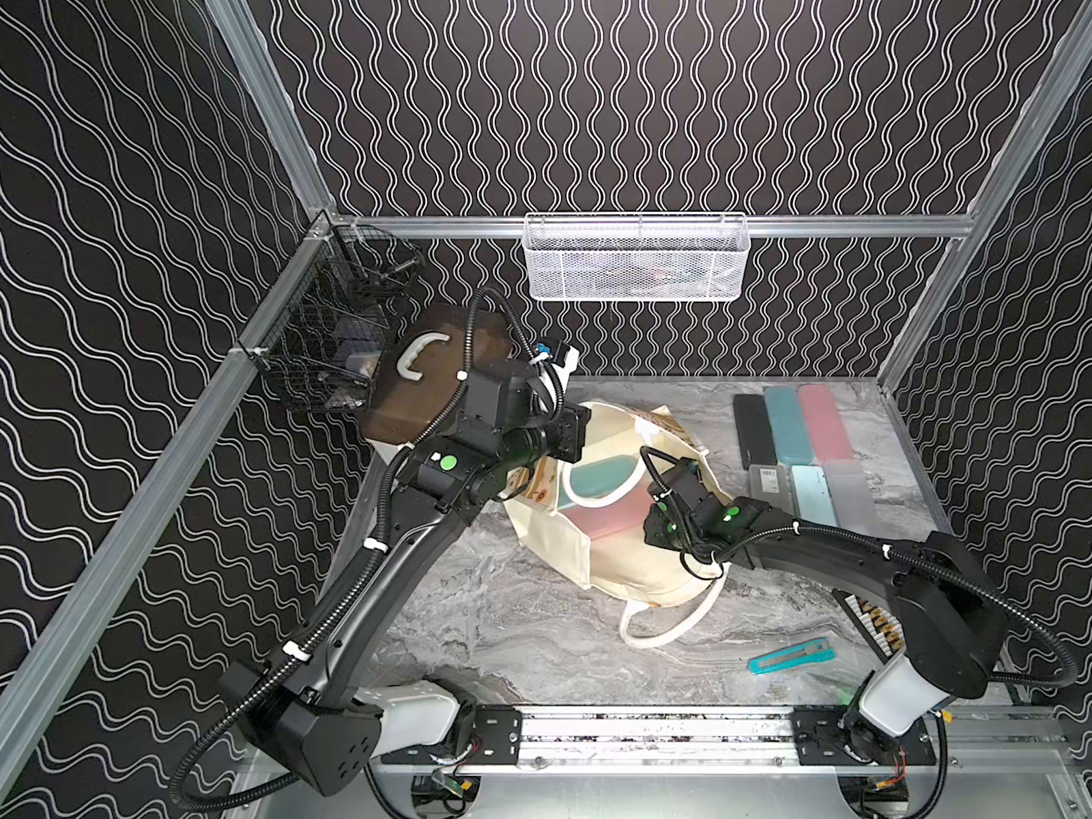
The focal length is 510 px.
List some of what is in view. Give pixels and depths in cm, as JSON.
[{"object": "teal translucent pencil case", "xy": [794, 445], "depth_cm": 109.0}, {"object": "black pencil case", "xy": [756, 437], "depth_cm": 111.9}, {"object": "pink pencil case", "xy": [830, 439], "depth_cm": 112.0}, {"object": "teal utility knife", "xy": [801, 653], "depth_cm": 83.4}, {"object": "brown lidded storage box", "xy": [432, 351], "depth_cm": 101.1}, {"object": "aluminium base rail", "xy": [573, 733], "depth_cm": 77.5}]
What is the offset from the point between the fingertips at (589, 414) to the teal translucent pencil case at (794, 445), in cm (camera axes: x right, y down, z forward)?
41.7, 5.2, 37.1
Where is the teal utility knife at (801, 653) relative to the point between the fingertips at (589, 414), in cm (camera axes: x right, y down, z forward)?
34.1, 38.7, 11.6
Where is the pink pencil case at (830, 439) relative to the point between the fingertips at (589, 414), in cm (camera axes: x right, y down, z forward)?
50.8, 4.1, 40.2
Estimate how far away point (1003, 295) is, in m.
0.891
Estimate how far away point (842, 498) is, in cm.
101.1
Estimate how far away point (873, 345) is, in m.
1.192
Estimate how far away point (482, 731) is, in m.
0.759
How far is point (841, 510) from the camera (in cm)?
99.2
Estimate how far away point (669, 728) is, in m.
0.769
